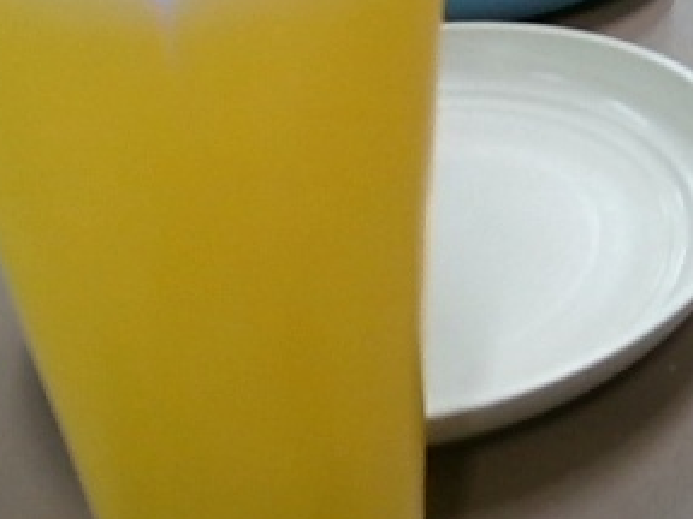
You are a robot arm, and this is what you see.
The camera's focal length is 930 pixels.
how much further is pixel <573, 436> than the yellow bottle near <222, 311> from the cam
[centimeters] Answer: It's 13.3 centimetres deeper.
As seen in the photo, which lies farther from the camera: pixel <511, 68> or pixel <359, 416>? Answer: My answer is pixel <511, 68>.
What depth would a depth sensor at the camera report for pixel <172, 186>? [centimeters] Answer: I'd say 6.5 centimetres.
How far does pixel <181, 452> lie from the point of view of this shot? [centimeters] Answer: Depth: 7.8 centimetres.
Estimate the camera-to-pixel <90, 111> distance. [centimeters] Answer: That's 6.2 centimetres.
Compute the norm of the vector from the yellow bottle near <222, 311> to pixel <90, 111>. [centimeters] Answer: Straight line: 1.8 centimetres.
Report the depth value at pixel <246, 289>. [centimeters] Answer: Maybe 7.0 centimetres.
